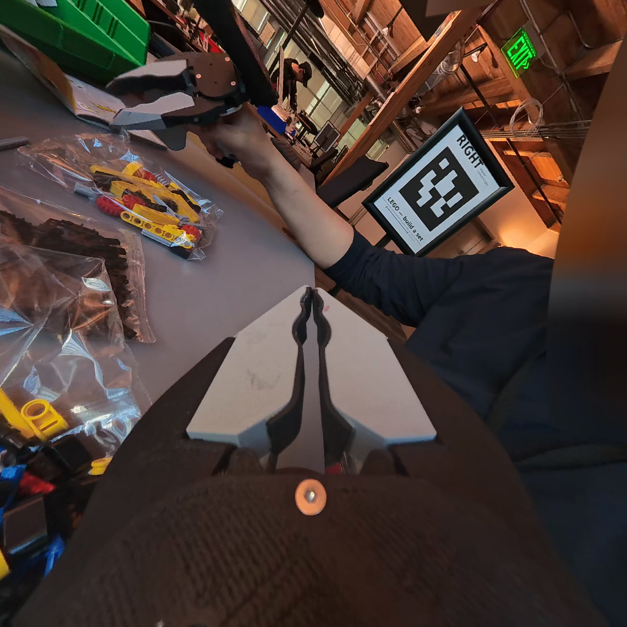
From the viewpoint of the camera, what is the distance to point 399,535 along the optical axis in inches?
1.77

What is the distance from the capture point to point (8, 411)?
9.6 cm

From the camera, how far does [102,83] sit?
38.6 cm

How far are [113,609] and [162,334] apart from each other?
0.15m

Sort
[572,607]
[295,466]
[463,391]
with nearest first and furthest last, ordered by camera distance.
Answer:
[572,607], [295,466], [463,391]

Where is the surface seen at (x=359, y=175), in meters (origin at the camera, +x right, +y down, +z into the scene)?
(0.178, -0.534, 1.018)

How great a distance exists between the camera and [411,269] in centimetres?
46.1

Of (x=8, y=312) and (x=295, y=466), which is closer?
(x=8, y=312)

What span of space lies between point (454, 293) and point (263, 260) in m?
0.28

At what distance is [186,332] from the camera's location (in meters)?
0.18

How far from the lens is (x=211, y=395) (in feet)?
0.24

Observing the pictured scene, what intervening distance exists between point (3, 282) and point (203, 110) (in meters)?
0.28

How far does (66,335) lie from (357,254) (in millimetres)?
440

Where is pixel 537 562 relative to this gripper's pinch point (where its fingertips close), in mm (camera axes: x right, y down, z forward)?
(39, 58, -107)

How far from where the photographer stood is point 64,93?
0.868ft

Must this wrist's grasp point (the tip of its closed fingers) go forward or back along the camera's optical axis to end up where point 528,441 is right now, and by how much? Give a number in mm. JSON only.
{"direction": "forward", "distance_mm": 100}

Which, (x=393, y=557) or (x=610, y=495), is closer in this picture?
(x=393, y=557)

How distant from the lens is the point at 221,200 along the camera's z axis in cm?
39.9

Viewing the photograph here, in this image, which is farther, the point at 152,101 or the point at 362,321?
the point at 152,101

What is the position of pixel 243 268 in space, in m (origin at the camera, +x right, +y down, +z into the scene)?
(-0.081, -0.052, 0.303)

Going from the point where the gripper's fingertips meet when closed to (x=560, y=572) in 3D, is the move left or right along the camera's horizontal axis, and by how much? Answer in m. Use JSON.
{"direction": "right", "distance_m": 0.043}

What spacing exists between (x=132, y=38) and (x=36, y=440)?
1.884ft

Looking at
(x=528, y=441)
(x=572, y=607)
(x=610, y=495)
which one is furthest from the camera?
(x=528, y=441)

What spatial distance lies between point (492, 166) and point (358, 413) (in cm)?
85.9

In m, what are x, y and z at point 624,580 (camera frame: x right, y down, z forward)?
(0.213, 0.182, 0.180)

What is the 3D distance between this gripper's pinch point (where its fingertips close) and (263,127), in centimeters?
33.1

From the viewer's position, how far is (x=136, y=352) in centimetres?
15.2
